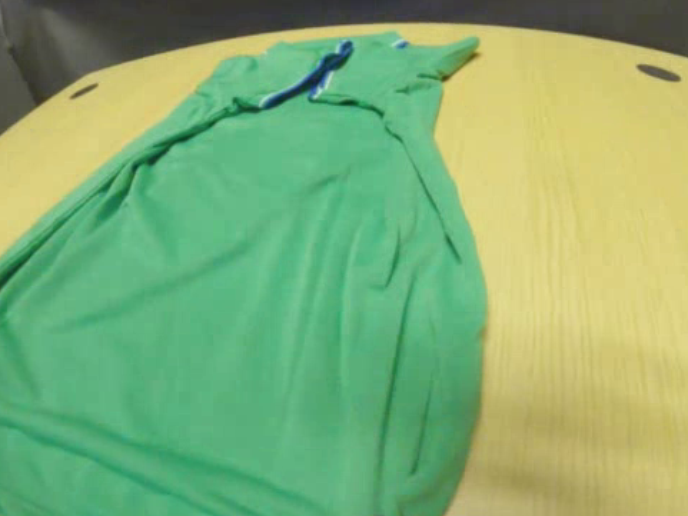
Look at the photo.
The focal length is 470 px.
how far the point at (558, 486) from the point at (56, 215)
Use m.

0.373

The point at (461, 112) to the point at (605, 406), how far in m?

0.271

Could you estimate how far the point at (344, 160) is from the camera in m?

0.294

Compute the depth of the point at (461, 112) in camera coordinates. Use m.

0.335

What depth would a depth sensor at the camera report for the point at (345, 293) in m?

0.207

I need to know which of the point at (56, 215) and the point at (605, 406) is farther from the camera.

point at (56, 215)

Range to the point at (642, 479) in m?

0.121

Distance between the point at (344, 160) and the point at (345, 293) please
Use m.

0.126

